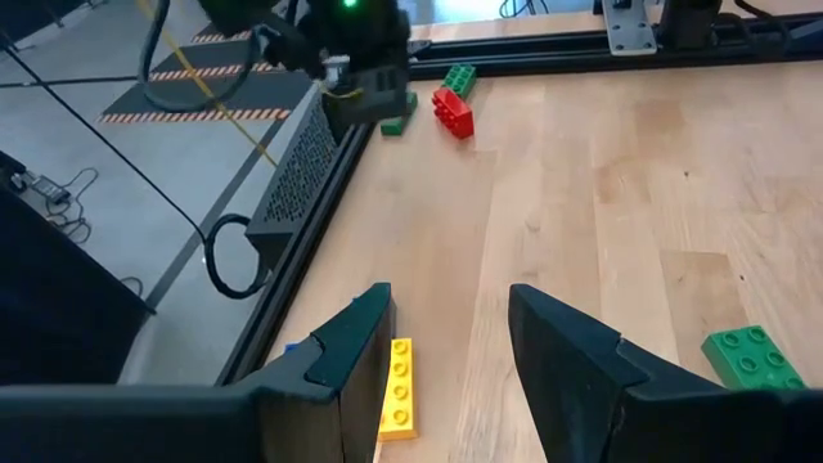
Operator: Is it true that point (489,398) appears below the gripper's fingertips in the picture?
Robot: Yes.
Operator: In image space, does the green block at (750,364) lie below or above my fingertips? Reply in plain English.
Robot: The green block at (750,364) appears below the fingertips in the image.
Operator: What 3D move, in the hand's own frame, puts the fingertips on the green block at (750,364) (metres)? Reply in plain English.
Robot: In the end effector's own frame, reaching the green block at (750,364) takes a move of 0.193 meters right, 0.103 meters down and 0.112 meters forward.
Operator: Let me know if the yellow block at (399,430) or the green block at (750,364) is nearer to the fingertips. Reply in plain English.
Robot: I'd say the yellow block.
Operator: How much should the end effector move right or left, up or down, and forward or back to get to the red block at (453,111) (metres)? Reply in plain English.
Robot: 0.031 meters right, 0.027 meters up and 0.386 meters forward in the gripper frame.
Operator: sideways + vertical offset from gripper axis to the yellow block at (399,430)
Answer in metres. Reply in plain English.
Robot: The sideways and vertical offset from the gripper's axis to the yellow block at (399,430) is 0.020 meters left and 0.150 meters down.
